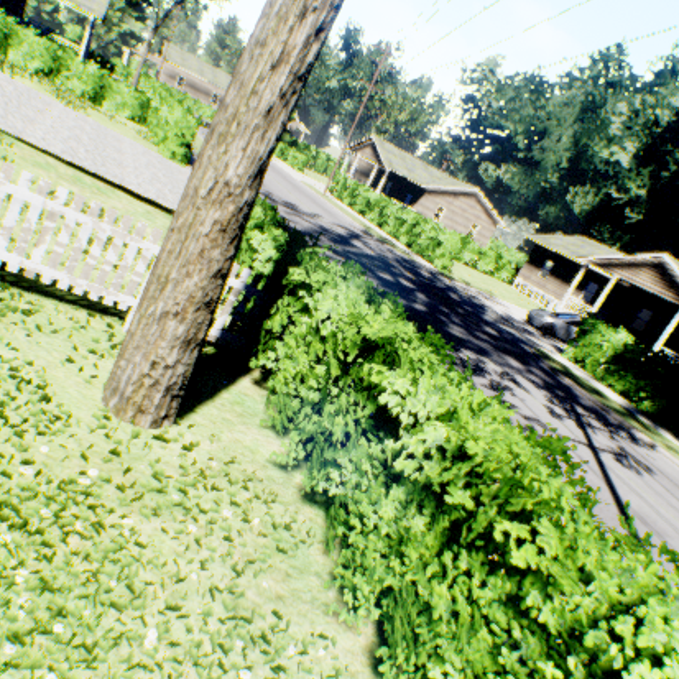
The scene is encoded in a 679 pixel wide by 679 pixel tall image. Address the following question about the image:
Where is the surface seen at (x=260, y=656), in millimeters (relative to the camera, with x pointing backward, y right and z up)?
(-3818, -574, -2317)

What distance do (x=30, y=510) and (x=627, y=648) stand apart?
4001mm

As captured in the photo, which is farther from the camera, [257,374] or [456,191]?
[456,191]

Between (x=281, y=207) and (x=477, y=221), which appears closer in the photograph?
(x=281, y=207)

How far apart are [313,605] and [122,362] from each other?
9.97ft

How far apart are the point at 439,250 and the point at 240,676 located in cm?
3096

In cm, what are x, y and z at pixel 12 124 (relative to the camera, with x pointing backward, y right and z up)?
(-1368, -835, 550)

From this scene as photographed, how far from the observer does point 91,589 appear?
3714 millimetres

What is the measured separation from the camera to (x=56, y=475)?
444cm

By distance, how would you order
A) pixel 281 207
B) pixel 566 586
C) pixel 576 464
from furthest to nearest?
pixel 281 207, pixel 576 464, pixel 566 586

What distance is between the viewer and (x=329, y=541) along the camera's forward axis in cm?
484

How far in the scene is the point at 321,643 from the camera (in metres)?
4.15

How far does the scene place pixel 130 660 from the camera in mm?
3364

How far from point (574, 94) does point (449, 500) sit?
91.1 metres

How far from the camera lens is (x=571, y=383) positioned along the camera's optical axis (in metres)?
18.4

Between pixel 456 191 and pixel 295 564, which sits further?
pixel 456 191

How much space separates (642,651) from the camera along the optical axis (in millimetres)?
2563

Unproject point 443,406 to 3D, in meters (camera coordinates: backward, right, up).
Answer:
(-4.22, 0.84, -0.54)

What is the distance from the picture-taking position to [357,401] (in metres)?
5.02

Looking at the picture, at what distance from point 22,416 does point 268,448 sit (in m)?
2.60

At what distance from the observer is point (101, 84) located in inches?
1155

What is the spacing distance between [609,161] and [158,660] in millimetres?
84552

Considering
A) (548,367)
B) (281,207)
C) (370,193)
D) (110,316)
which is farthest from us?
(370,193)
